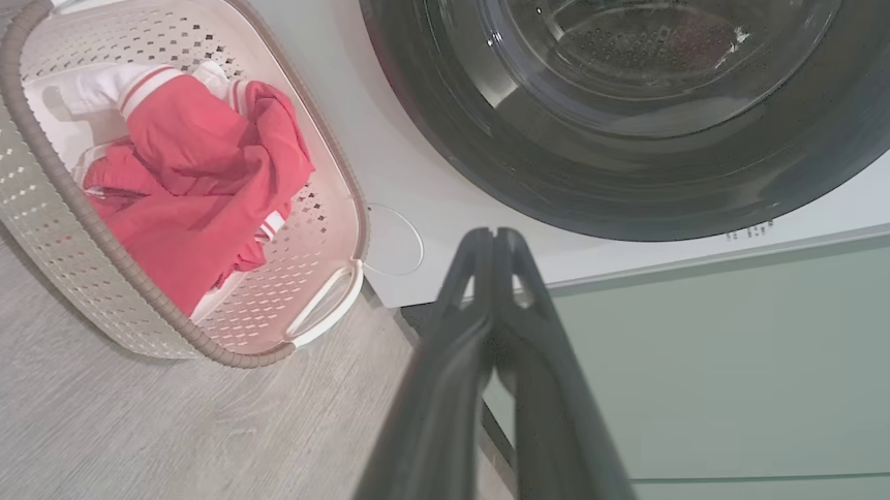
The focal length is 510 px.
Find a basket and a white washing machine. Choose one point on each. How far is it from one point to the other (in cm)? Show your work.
Basket: at (180, 22), depth ≈ 44.7 cm
White washing machine: at (671, 44), depth ≈ 47.1 cm
Gap across the image ≈ 44.9 cm
Depth gap = 47.1 - 44.7 = 2.4 cm
Straight-line distance = √(gap across the image² + depth gap²) = √(44.9² + 2.4²) = 45.0 cm
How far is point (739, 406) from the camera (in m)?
0.701
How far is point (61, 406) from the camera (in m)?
0.391
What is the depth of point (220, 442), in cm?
50.6
